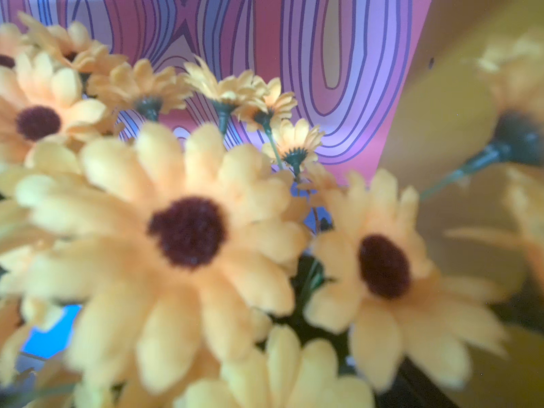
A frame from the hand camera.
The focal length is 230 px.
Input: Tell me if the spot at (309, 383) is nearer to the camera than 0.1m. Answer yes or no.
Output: yes
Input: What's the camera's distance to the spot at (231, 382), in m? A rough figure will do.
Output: 0.05m
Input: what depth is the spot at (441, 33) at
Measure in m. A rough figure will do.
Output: 0.13m
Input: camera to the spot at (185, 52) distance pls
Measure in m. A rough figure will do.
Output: 0.39m
